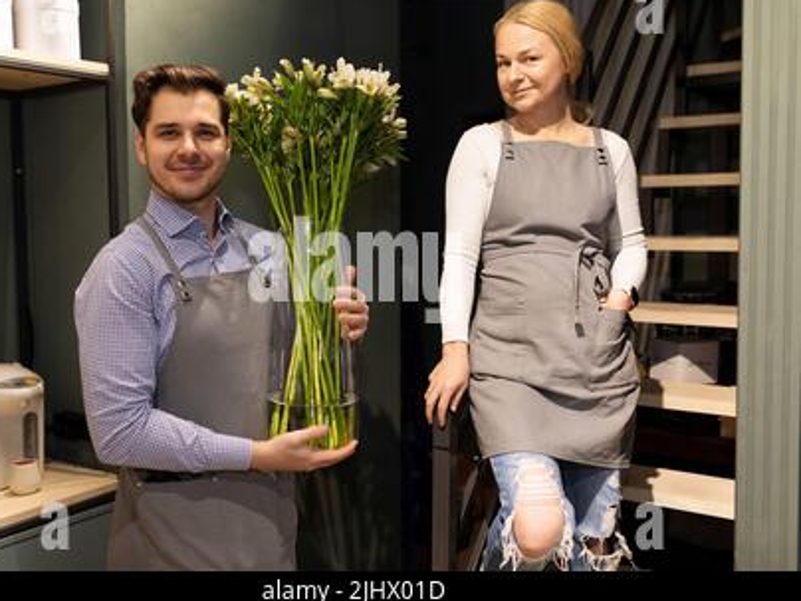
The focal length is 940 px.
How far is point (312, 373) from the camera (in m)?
1.904
